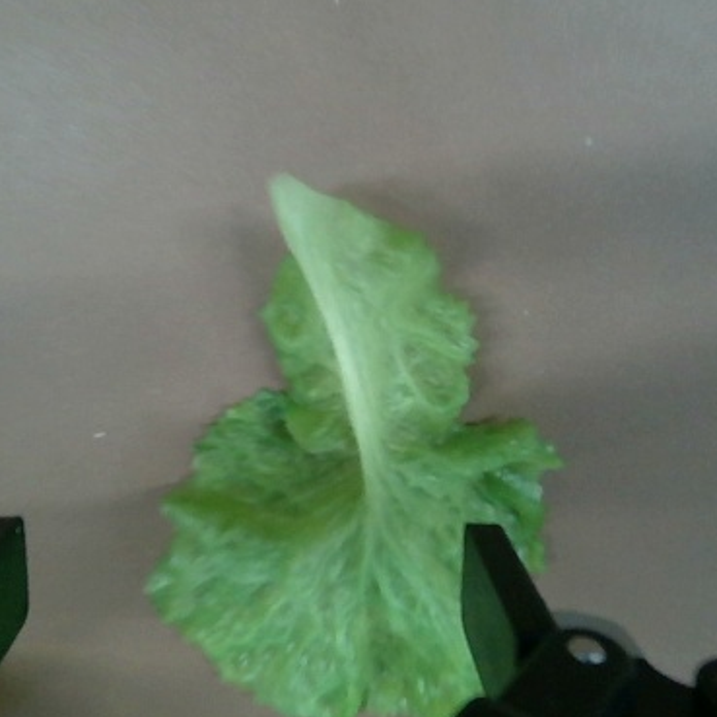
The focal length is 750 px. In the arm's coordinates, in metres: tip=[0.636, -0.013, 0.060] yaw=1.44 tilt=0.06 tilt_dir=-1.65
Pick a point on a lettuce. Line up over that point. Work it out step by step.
Lettuce: pixel (327, 500)
Spot straight below the gripper: (273, 447)
Gap right in the picture ~ 0.016 m
Gap up in the picture ~ -0.012 m
Picture right, in the arm's axes = (cos(yaw), sin(yaw)) = (cos(1.44), sin(1.44)) = (0.130, 0.991)
Picture up, in the arm's axes = (-sin(yaw), cos(yaw)) = (-0.991, 0.130)
Move = gap right * picture right + gap up * picture up = 0.016 * (0.130, 0.991) + (-0.012) * (-0.991, 0.130) = (0.014, 0.014) m
New position = tip + move = (0.636, -0.013) + (0.014, 0.014) = (0.650, 0.001) m
Distance to move = sqrt(0.014**2 + 0.014**2) = 0.01980 m
Lined up before the move (within 0.02 m)? 0.01980 < 0.02, so yes
